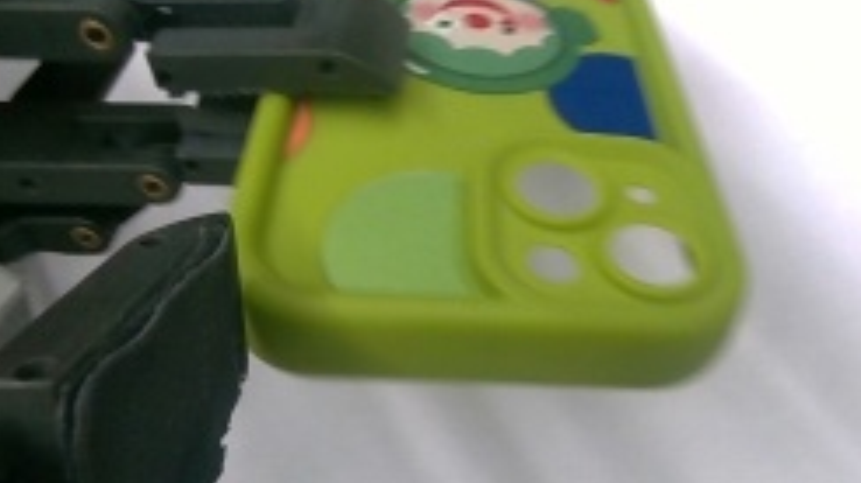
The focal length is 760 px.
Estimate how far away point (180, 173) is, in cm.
15.0
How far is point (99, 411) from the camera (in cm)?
6.0
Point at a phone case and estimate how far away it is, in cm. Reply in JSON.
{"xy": [484, 239], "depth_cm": 11.9}
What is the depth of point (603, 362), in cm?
11.4
